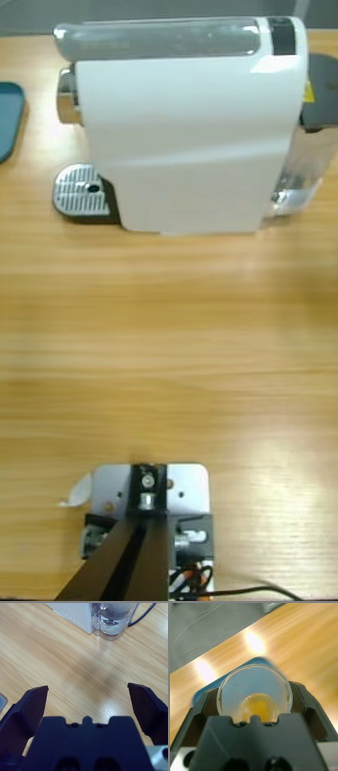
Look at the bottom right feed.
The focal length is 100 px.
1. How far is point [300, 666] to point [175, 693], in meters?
0.359 m
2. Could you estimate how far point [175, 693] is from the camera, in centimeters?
30.6 cm
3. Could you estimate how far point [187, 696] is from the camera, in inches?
11.5 in
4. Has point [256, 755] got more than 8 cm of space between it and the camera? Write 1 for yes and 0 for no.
0
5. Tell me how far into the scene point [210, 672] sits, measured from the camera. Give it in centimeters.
31.4 cm
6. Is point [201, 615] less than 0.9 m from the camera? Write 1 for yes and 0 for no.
0
